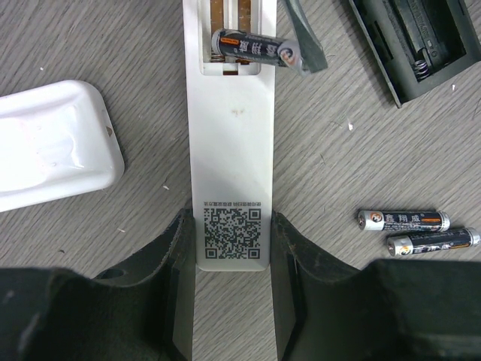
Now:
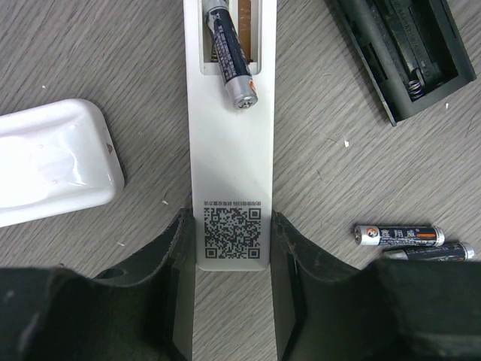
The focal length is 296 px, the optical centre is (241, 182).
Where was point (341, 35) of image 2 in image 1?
[346, 14]
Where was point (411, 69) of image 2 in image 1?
[417, 49]
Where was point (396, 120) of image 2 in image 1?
[401, 102]
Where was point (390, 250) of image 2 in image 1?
[394, 236]
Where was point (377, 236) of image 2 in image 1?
[381, 221]
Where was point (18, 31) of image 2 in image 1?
[14, 11]
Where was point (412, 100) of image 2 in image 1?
[419, 80]
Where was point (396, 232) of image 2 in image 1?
[400, 216]
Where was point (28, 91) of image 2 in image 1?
[25, 73]
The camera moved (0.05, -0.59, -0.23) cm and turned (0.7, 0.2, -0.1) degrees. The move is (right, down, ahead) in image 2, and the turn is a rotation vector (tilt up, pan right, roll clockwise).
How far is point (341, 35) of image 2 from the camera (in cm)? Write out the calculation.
Same point in image 1: (346, 14)
Lens distortion: small
Without the rotation = (346, 14) rotated by (-0.7, -0.2, 0.1) degrees = (344, 19)
Parallax in y = 19 - 35 = -16 px
Pixels from centre = 19 - 182 = -163 px
Depth = (focal length * move down - pixels from centre * move ahead) / parallax = (296 * (-0.59) - (-163) * (-0.23)) / (-16) = (-174.64 - 37.49) / (-16) = -212.13 / (-16) = 13.3 cm
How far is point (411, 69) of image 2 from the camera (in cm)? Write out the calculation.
Same point in image 1: (417, 49)
Lens distortion: small
Without the rotation = (417, 49) rotated by (-0.7, -0.2, 0.1) degrees = (415, 54)
Parallax in y = 54 - 69 = -15 px
Pixels from centre = 54 - 182 = -128 px
Depth = (focal length * move down - pixels from centre * move ahead) / parallax = (296 * (-0.59) - (-128) * (-0.23)) / (-15) = (-174.64 - 29.44) / (-15) = -204.08 / (-15) = 13.6 cm
